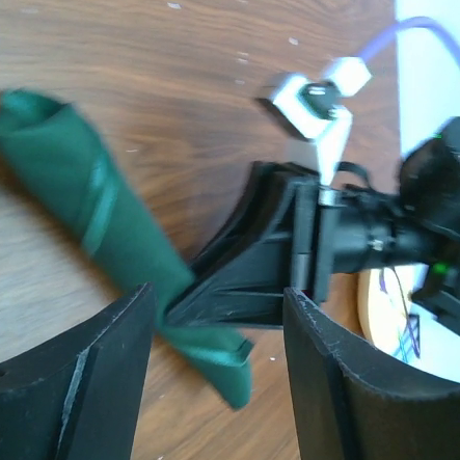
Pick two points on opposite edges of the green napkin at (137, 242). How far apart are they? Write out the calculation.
True span: about 23.6 cm
Opposite edges: (2, 94), (250, 366)
Span in the image = sqrt((250 - 2)^2 + (366 - 94)^2) = 368 px
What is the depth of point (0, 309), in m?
0.209
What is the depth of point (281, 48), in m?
0.402
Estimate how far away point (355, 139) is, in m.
0.554
